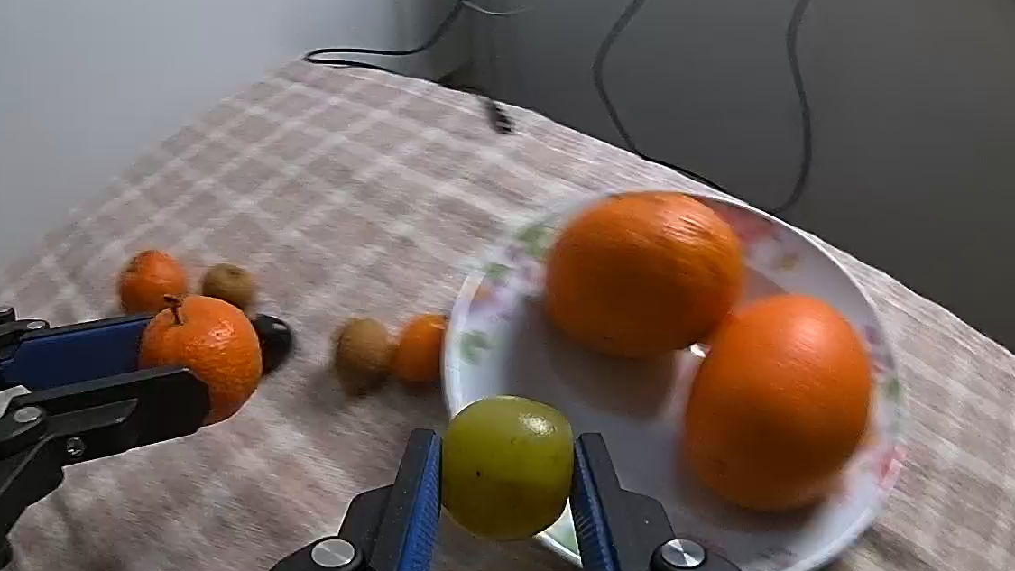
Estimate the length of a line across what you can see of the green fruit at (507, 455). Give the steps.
Actual size: about 3.3 cm
Opposite edges: (505, 541), (509, 396)
Size in the image = sqrt((509 - 505)^2 + (541 - 396)^2) = 145 px
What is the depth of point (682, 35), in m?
0.49
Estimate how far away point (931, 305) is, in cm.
24.3
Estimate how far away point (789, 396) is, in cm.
14.2
